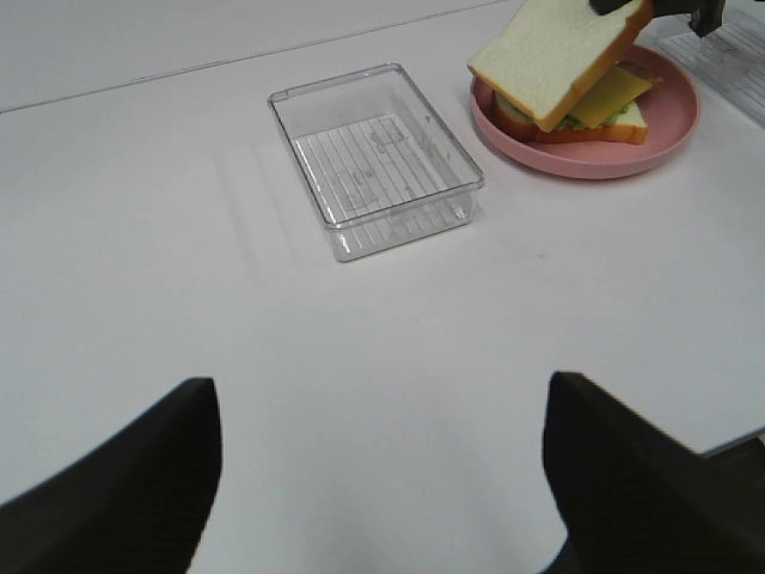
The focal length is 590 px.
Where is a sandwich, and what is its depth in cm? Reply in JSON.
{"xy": [562, 84], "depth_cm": 49.2}
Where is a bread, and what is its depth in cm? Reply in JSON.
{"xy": [556, 47], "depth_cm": 50.1}
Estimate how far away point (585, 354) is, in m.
0.410
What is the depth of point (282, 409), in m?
0.391
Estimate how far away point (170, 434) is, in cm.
9.4
